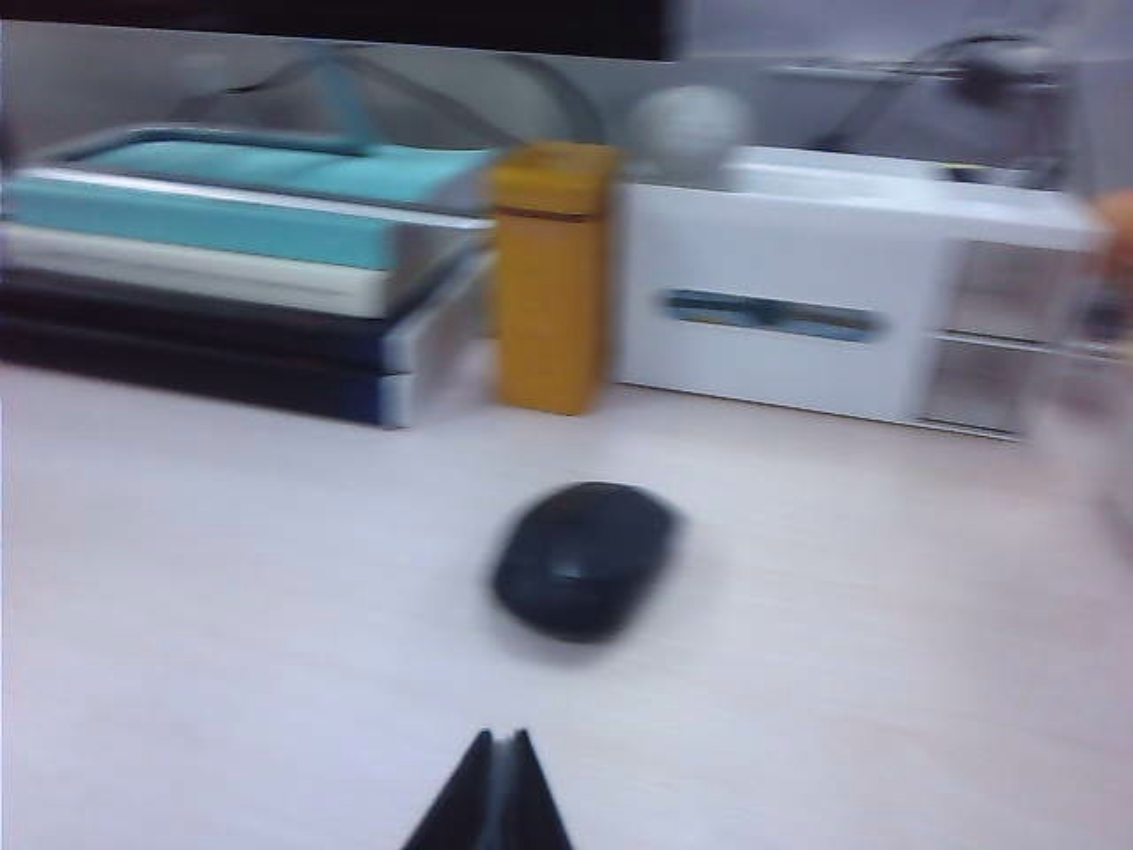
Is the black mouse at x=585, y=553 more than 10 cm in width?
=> No
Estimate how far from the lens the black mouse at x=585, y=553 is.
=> ~12.2 in
